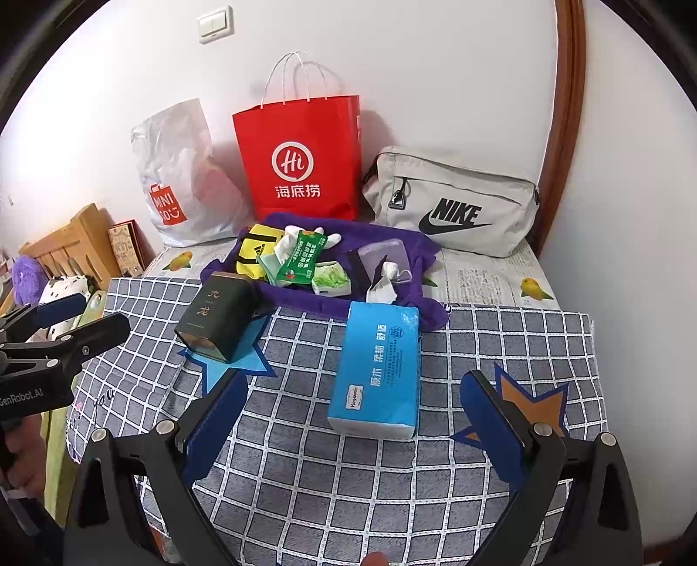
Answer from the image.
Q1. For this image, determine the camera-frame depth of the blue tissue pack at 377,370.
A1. 273 mm

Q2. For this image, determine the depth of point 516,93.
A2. 395 mm

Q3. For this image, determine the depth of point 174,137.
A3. 350 mm

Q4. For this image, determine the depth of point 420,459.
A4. 247 mm

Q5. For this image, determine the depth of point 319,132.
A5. 413 mm

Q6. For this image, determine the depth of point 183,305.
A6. 413 mm

